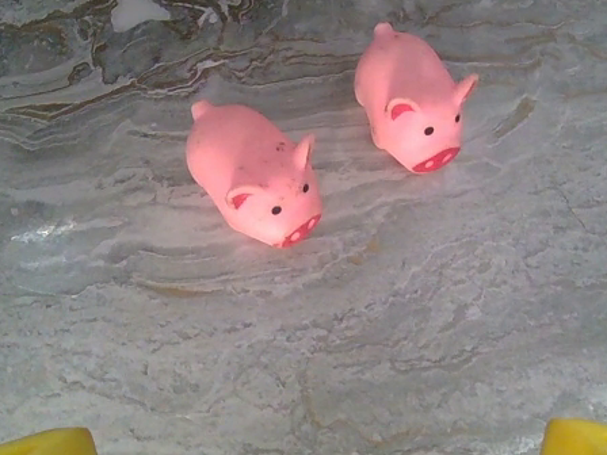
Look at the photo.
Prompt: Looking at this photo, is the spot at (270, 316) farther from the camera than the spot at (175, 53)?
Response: No.

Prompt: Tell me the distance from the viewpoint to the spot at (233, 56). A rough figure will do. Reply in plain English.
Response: The spot at (233, 56) appears at a camera distance of 8 inches.

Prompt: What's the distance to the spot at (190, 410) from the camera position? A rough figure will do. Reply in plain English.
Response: The spot at (190, 410) has a depth from the camera of 6 inches.

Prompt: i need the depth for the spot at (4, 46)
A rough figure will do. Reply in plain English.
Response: From the viewpoint of this photo, the spot at (4, 46) is 8 inches away.

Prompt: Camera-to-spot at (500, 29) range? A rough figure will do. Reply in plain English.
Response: The distance from the camera to the spot at (500, 29) is 8 inches.

